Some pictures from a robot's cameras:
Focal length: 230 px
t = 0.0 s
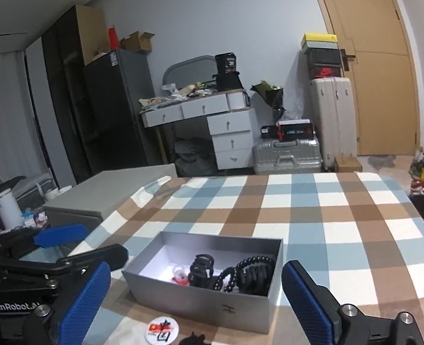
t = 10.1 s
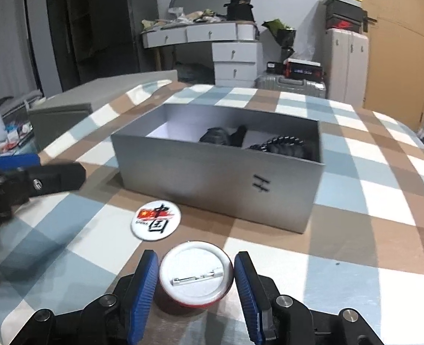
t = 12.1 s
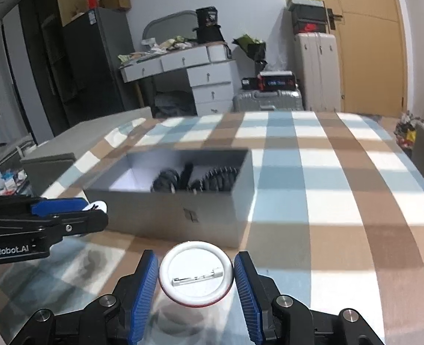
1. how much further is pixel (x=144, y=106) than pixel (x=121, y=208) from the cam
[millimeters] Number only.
1864
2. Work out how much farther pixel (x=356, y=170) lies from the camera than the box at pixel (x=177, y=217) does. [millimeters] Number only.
84
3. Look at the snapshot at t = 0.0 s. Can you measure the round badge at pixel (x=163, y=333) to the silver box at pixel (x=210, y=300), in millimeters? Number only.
77
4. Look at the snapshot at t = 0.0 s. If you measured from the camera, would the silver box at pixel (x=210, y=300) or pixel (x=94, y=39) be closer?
silver box at pixel (x=210, y=300)
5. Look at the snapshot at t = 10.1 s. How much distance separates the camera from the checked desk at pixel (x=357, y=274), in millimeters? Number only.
131
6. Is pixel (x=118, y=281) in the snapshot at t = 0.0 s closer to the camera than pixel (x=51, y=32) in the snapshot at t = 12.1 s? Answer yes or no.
Yes
